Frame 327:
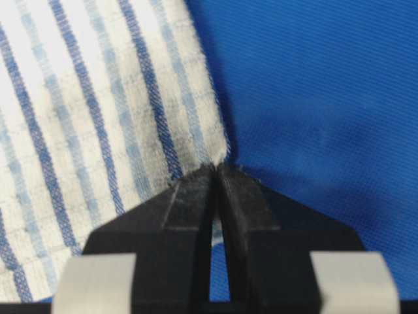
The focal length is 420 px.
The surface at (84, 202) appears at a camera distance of 16.0 cm.
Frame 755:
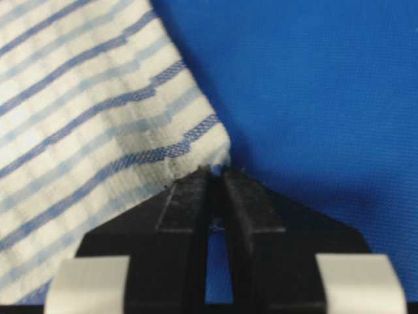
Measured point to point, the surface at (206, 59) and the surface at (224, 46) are 0.8 cm apart.
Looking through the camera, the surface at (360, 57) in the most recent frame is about 15.4 cm away.
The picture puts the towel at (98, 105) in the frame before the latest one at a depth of 16.0 cm.
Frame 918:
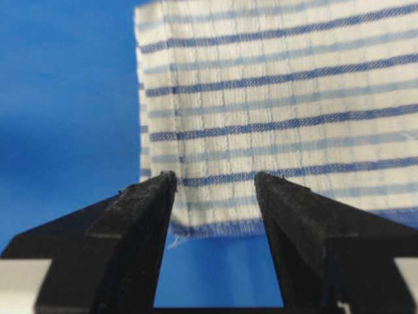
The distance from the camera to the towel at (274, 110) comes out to 24.5 cm.
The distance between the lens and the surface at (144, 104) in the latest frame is 26.1 cm.
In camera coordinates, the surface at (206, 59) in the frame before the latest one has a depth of 16.9 cm.
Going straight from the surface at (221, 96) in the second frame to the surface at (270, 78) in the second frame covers 2.0 cm.
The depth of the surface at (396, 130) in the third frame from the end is 14.1 cm.
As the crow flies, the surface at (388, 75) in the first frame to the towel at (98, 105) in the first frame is 10.3 cm.
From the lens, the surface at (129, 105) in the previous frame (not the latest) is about 17.3 cm away.
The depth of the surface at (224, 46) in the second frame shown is 16.7 cm.
